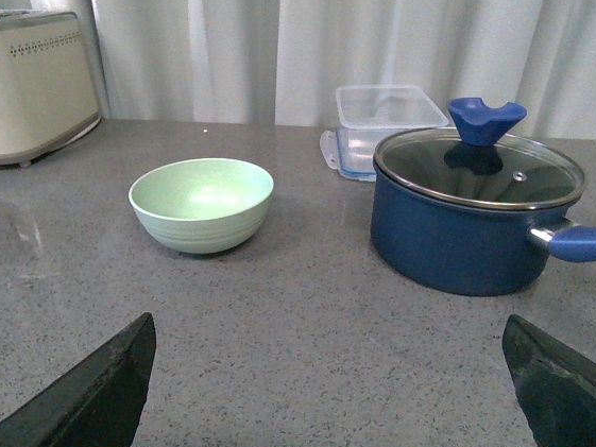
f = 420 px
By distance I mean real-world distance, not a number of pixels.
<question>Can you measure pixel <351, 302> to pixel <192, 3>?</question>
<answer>55.0 cm</answer>
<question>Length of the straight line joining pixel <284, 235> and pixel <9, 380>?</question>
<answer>25.0 cm</answer>
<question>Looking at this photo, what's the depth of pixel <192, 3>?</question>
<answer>65.0 cm</answer>
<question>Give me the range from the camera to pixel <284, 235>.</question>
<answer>42.1 cm</answer>
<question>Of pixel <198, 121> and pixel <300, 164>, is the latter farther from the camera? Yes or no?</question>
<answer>no</answer>
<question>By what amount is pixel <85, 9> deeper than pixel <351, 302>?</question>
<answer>32.8 cm</answer>
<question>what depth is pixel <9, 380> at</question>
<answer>26.3 cm</answer>
